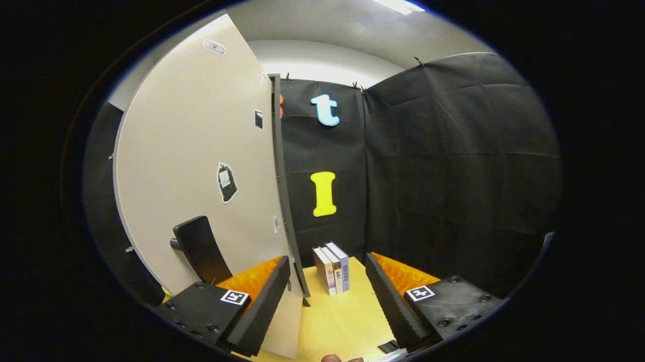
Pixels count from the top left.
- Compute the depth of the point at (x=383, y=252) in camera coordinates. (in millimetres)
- The camera is 844 millimetres from the point at (x=383, y=252).
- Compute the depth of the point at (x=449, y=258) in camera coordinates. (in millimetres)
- The camera is 488 millimetres from the point at (x=449, y=258).
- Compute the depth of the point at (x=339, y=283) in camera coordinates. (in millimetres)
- The camera is 499 millimetres from the point at (x=339, y=283).
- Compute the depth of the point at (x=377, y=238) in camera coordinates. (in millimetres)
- The camera is 855 millimetres from the point at (x=377, y=238).
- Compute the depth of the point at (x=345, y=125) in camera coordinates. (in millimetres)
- The camera is 798 millimetres from the point at (x=345, y=125).
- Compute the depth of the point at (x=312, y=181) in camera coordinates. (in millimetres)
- The camera is 776 millimetres from the point at (x=312, y=181).
